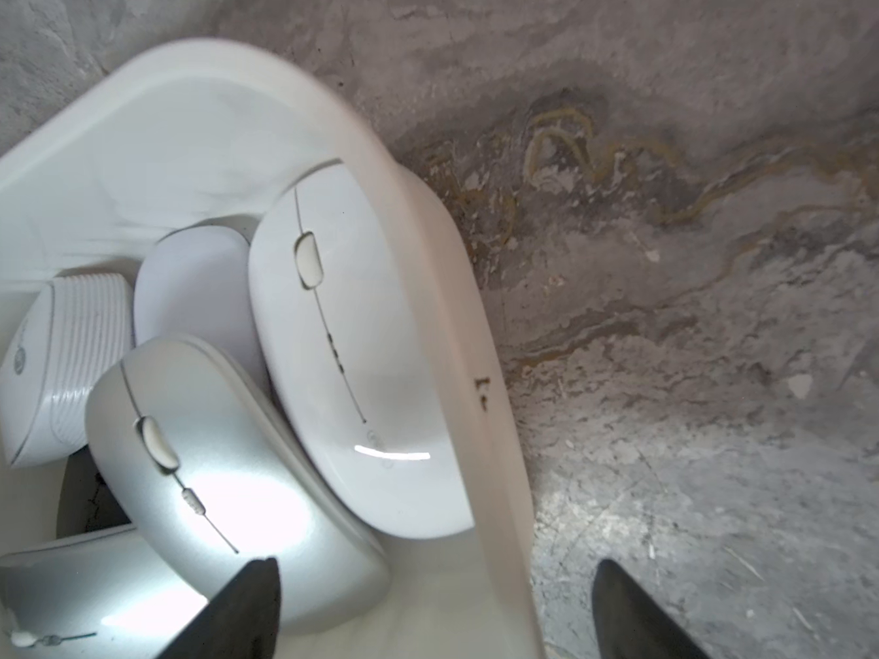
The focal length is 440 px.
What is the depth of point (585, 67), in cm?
11.5
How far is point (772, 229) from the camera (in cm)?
10.7
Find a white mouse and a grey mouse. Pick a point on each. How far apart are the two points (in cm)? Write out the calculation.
White mouse: pixel (353, 382), depth ≈ 12.0 cm
Grey mouse: pixel (222, 493), depth ≈ 12.8 cm
Gap across the image ≈ 5.0 cm
Depth gap = 12.8 - 12.0 = 0.8 cm
Distance = √(gap across the image² + depth gap²) = √(5.0² + 0.8²) = 5.1 cm
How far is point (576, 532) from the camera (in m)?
0.140
